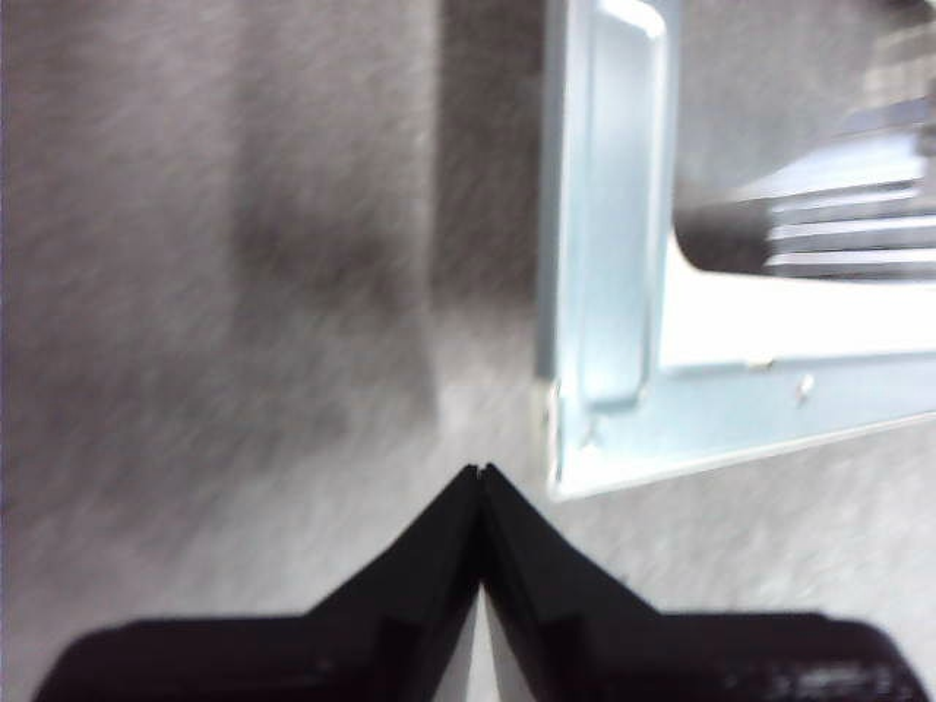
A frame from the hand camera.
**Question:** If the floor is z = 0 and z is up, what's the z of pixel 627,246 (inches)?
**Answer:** 1.7 inches

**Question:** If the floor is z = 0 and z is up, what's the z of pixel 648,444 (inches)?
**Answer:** 1.8 inches

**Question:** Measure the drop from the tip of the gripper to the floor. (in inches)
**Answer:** 1.4 inches

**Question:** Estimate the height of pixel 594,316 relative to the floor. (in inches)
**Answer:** 1.7 inches

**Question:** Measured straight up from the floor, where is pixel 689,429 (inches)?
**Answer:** 1.8 inches

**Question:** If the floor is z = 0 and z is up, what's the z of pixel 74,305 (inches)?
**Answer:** 0.0 inches

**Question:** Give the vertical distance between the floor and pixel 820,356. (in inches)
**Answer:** 1.7 inches

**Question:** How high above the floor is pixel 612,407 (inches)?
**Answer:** 1.8 inches

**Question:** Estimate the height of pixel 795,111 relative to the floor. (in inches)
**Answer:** 0.0 inches

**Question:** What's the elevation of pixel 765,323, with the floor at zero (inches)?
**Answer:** 1.7 inches

